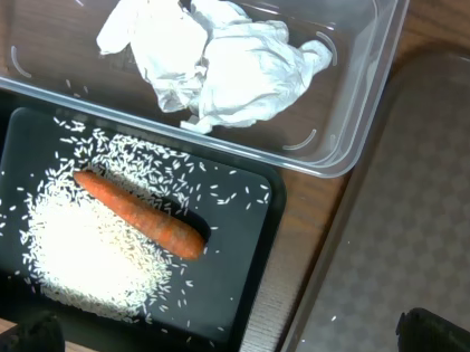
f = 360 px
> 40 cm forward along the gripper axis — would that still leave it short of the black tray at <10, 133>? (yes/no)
No.
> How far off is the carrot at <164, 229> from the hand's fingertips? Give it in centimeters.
Around 21.2 cm, I'd say.
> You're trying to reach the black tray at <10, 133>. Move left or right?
The black tray at <10, 133>? left.
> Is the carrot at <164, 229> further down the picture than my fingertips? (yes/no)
No.
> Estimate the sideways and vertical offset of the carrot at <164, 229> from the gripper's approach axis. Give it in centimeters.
Move the gripper 5.2 cm to the left and 8.1 cm down.
